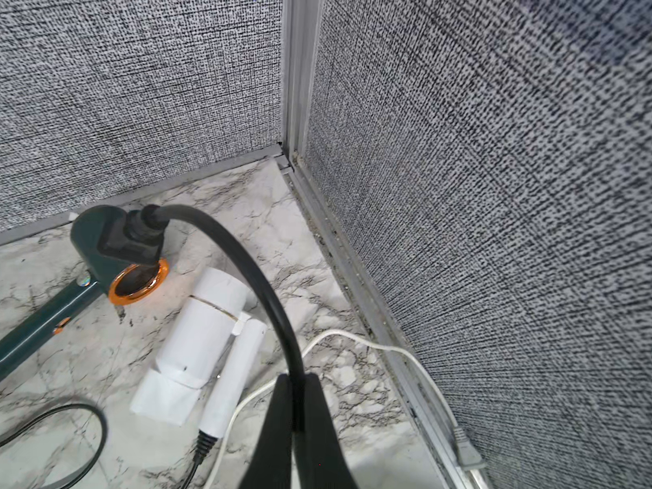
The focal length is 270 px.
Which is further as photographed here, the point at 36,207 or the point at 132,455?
the point at 36,207

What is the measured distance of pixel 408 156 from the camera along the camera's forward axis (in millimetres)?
304

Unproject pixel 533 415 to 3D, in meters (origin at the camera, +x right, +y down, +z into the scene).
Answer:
(0.188, 0.145, 0.273)

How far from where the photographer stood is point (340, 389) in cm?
35.3

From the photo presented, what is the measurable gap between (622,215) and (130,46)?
0.41 meters

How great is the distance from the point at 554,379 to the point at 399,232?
190 mm

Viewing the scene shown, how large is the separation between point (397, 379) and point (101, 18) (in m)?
0.49

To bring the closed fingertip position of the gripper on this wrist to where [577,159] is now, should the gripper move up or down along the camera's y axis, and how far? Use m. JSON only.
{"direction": "up", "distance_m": 0.096}

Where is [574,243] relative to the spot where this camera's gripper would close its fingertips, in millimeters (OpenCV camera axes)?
(170, -49, 99)

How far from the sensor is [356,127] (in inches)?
14.42

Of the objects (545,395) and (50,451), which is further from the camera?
(50,451)

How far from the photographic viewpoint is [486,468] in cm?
35.6

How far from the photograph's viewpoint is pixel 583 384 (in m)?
0.22

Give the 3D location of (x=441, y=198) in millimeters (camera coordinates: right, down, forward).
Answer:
(114, -44, 286)

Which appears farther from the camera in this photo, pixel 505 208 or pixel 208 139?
pixel 208 139

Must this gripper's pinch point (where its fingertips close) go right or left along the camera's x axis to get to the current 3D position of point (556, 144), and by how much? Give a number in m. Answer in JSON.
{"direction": "right", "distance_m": 0.152}

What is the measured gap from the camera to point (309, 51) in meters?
0.34

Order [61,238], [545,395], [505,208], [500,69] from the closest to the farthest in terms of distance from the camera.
[500,69] < [505,208] < [545,395] < [61,238]

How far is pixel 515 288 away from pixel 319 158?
1.109 ft

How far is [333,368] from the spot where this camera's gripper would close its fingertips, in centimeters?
28.5

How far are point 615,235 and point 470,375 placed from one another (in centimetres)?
21.4

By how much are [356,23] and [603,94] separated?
0.24m

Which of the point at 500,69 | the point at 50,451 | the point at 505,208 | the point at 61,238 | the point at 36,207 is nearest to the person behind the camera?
the point at 500,69

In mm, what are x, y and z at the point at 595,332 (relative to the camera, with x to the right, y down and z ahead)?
(180, 55, 203)

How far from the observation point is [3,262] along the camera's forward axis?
34.9 cm

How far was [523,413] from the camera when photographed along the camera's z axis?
283 millimetres

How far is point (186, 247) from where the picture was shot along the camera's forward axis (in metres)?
0.40
